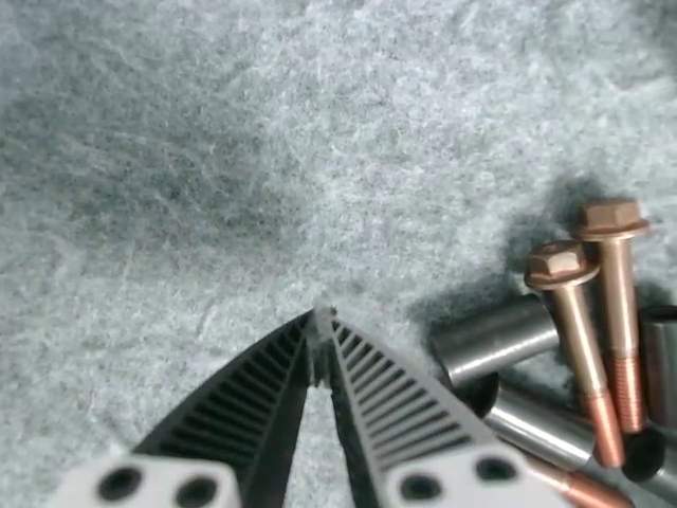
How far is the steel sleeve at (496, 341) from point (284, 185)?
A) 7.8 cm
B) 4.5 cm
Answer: A
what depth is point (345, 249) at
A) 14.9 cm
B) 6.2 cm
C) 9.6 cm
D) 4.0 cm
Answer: A
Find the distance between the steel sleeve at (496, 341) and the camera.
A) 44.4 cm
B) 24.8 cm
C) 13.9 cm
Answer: C
